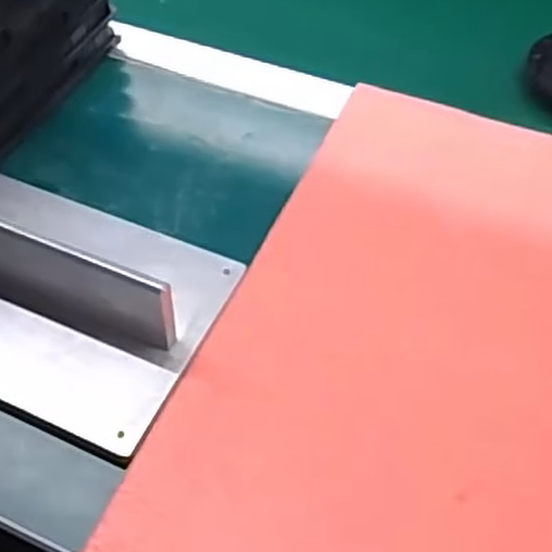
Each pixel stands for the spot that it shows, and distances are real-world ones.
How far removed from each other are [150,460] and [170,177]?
21.5cm

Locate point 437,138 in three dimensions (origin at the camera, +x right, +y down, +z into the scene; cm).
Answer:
(11.1, -9.5, 56.2)

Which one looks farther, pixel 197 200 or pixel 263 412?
pixel 197 200

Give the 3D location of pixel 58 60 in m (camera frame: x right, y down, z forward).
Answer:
(-0.160, -0.158, 0.579)

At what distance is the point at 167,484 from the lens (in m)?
0.393

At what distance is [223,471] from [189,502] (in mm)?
23

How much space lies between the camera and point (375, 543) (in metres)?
0.379

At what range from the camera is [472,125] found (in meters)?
0.576

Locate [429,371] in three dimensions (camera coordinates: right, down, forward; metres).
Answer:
(0.084, 0.053, 0.446)

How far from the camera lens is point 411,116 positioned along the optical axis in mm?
570

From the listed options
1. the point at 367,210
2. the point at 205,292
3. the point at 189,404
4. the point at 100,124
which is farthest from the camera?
the point at 100,124

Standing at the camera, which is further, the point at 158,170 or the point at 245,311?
the point at 158,170

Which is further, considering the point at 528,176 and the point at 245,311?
the point at 528,176

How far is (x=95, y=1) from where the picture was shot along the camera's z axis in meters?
0.595

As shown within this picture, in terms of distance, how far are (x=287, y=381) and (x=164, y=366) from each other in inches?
2.67

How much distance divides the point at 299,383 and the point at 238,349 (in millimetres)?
39

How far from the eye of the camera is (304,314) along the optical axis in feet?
1.522

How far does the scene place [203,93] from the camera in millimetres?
598

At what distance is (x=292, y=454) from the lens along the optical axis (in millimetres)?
408

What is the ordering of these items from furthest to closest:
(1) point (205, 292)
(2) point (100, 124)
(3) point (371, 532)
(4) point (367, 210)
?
(2) point (100, 124) → (4) point (367, 210) → (1) point (205, 292) → (3) point (371, 532)

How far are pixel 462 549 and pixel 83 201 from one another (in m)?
0.313

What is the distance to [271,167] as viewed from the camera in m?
0.548

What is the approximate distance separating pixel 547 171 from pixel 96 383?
33.2 centimetres
